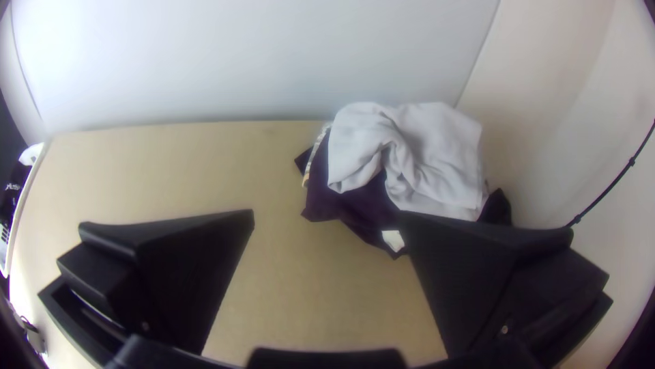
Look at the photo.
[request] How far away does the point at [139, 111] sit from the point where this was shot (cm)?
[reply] 54 centimetres
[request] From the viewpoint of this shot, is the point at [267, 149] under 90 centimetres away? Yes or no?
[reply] yes
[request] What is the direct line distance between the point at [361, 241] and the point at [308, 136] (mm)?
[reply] 264 millimetres
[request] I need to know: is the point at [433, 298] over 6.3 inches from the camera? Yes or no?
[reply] no
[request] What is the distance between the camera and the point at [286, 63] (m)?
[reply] 0.54 metres
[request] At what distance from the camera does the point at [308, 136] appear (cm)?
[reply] 53 centimetres
